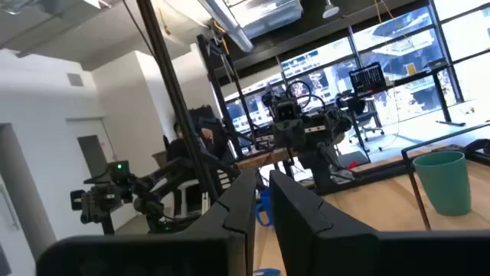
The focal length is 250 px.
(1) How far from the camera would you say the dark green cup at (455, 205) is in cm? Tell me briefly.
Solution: Looking through the camera, the dark green cup at (455, 205) is about 44.1cm away.
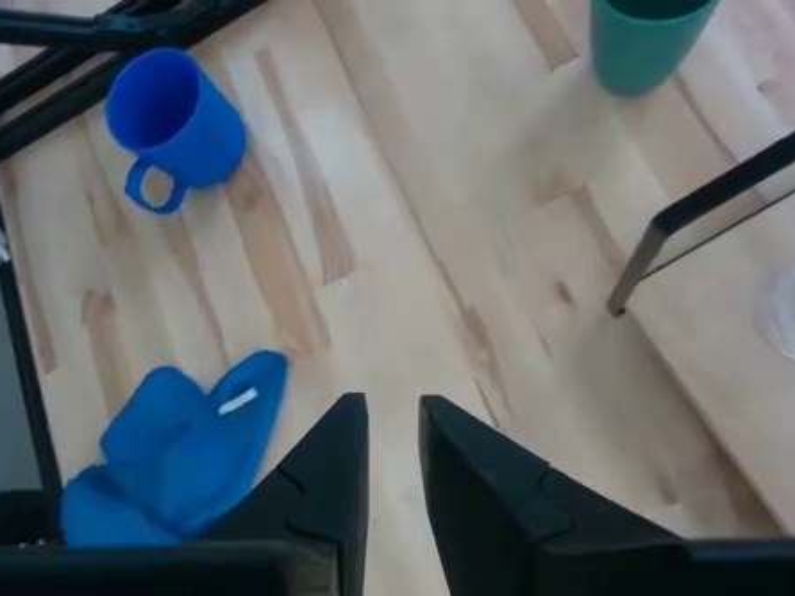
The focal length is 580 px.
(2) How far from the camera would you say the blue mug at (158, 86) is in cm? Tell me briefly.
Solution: Looking through the camera, the blue mug at (158, 86) is about 46.8cm away.
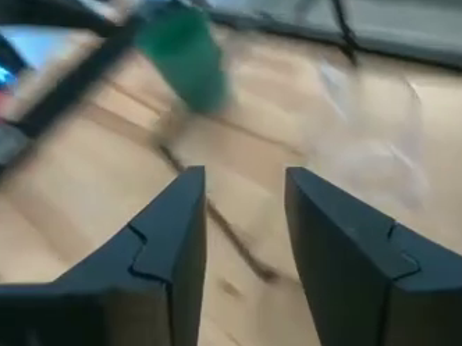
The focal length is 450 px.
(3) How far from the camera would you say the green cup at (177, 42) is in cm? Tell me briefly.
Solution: Looking through the camera, the green cup at (177, 42) is about 49.3cm away.
